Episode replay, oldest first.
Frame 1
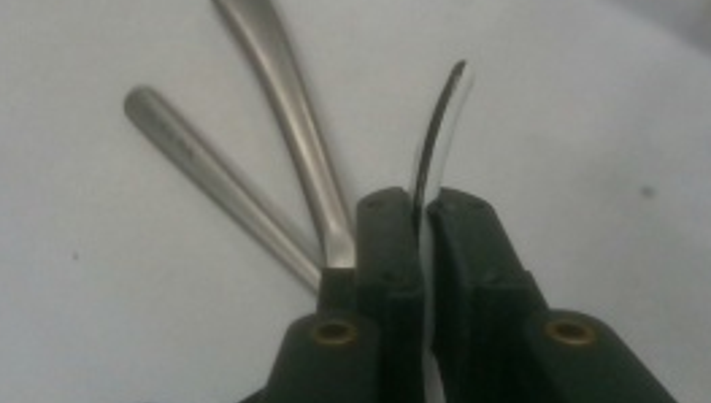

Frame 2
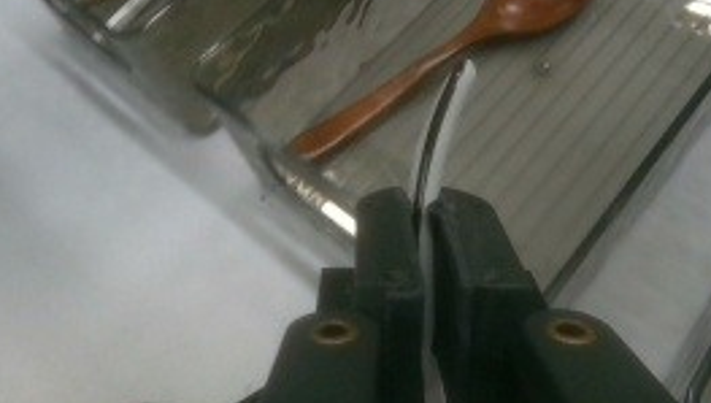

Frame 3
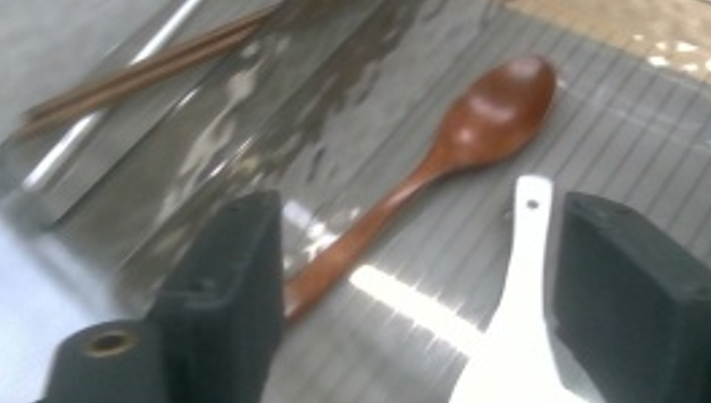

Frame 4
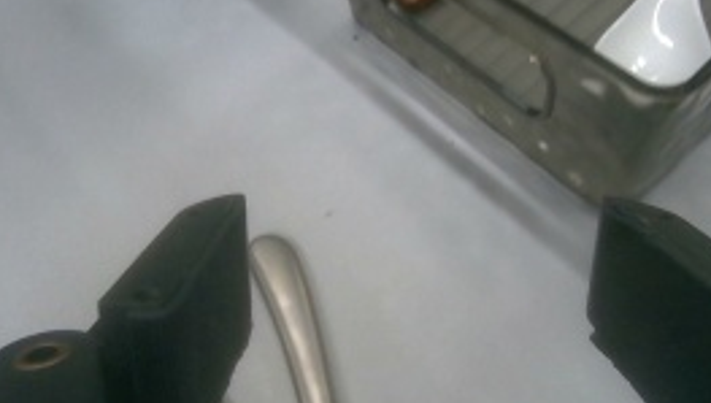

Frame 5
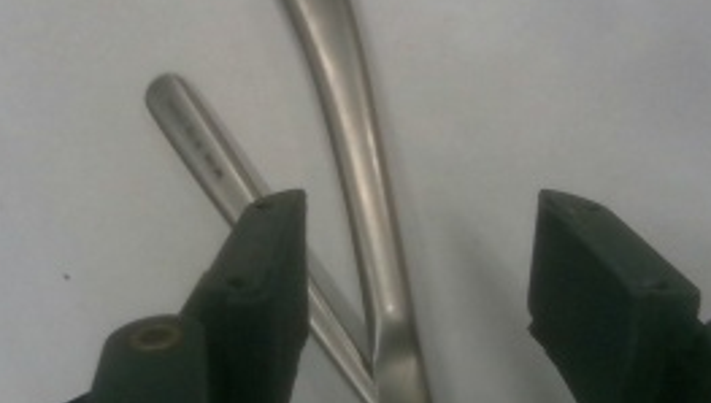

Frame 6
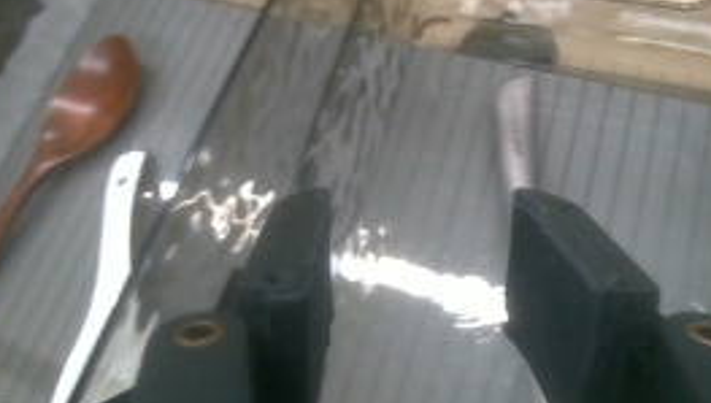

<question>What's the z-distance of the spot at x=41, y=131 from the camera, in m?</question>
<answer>0.277 m</answer>
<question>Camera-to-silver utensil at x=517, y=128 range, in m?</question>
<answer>0.249 m</answer>
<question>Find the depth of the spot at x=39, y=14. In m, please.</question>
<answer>0.312 m</answer>
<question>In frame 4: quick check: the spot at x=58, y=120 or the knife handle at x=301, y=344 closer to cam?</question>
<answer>the knife handle at x=301, y=344</answer>
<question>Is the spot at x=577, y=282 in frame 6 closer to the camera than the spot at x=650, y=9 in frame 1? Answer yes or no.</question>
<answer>yes</answer>
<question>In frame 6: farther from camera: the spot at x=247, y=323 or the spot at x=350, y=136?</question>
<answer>the spot at x=350, y=136</answer>
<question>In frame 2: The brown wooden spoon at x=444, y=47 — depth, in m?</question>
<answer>0.290 m</answer>
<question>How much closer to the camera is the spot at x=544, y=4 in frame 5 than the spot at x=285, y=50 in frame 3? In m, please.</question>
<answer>0.107 m</answer>
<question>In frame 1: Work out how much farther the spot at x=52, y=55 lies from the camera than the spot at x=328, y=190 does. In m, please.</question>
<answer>0.037 m</answer>
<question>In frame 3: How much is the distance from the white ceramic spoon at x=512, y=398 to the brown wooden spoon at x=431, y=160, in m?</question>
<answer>0.109 m</answer>
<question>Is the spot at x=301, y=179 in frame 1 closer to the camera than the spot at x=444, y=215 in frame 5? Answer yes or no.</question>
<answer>no</answer>
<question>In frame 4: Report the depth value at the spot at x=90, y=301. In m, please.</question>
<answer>0.235 m</answer>
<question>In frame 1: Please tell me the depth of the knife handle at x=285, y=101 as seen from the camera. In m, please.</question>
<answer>0.197 m</answer>
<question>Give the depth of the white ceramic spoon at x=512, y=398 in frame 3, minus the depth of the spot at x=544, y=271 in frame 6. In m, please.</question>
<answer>0.124 m</answer>
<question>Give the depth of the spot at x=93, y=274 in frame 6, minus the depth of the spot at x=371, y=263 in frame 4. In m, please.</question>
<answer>0.047 m</answer>
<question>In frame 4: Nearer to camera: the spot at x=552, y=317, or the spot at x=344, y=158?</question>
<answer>the spot at x=552, y=317</answer>
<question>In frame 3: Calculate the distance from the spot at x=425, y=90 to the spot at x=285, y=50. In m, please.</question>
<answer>0.079 m</answer>
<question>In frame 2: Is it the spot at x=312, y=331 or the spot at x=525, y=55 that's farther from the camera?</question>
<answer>the spot at x=525, y=55</answer>
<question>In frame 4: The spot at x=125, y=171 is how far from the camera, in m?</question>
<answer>0.260 m</answer>
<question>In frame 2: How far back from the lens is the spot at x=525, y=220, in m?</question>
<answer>0.246 m</answer>
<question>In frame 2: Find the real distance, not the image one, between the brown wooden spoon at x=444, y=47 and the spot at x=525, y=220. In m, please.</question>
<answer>0.099 m</answer>
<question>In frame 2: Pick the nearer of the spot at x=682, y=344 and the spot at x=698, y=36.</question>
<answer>the spot at x=682, y=344</answer>
